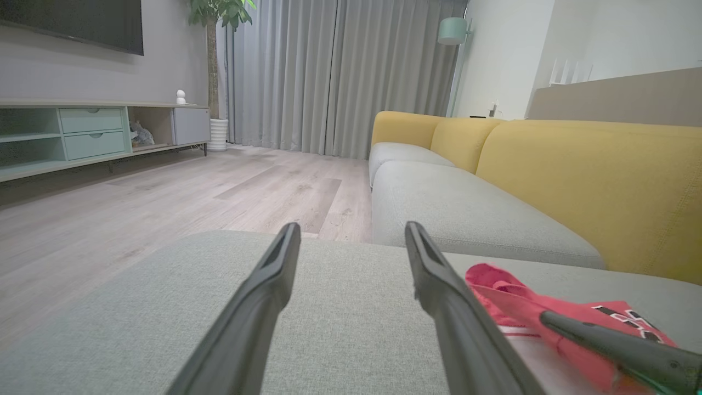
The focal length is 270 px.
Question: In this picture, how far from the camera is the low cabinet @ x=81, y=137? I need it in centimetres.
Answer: Approximately 148.2 cm.

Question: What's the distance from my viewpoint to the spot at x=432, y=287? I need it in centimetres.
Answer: Its depth is about 7.9 cm.

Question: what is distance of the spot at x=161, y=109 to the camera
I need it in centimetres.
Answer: Around 217.2 cm.

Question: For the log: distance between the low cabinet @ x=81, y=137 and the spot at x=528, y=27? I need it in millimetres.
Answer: Just about 2892 mm.

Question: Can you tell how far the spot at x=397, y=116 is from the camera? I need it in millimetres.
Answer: 2733 mm or so.

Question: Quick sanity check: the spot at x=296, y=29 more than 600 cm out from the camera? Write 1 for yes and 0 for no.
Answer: 0

